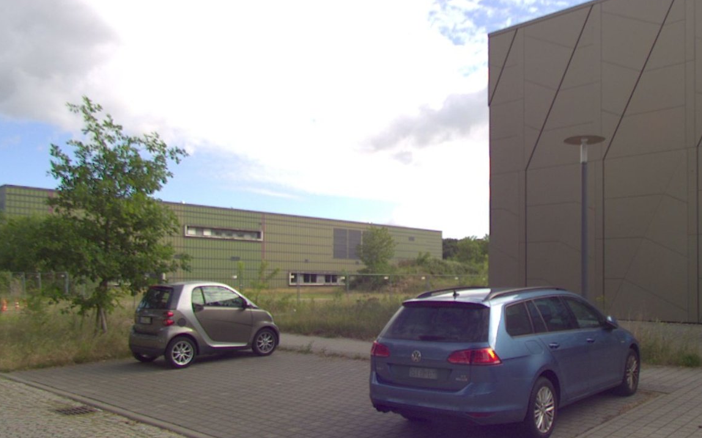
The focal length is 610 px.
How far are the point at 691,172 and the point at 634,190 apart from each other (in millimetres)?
1661

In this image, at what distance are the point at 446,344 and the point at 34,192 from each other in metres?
64.9

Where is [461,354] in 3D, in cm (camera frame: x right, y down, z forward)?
(102, 121, 547)

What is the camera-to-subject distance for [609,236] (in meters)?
18.2

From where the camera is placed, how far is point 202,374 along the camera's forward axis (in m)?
10.7

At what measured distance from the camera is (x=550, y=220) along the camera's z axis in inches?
778

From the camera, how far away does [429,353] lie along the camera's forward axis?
554 centimetres

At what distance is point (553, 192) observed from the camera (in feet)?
64.8

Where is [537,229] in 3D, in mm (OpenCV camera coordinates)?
(6268, 354, 20021)

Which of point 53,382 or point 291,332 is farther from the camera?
point 291,332

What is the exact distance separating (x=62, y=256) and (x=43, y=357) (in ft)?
10.0

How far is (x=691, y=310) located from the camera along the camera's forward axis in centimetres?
1629

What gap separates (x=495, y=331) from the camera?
5405mm

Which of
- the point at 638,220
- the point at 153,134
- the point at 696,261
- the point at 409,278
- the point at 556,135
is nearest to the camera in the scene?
the point at 153,134

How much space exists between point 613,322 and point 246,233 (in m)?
73.0

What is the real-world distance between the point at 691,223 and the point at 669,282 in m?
1.74

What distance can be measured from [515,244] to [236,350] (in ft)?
38.5

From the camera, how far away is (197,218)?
74.0 meters

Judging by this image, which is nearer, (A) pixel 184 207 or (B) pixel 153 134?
(B) pixel 153 134

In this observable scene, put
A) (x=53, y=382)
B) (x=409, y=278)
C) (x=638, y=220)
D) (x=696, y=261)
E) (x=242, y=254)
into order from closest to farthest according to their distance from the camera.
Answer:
(x=53, y=382) → (x=696, y=261) → (x=638, y=220) → (x=409, y=278) → (x=242, y=254)

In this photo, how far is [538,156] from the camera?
2025 cm

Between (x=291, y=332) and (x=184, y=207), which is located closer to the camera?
(x=291, y=332)

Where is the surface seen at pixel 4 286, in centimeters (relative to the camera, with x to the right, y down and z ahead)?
(-2508, 488, 4632)
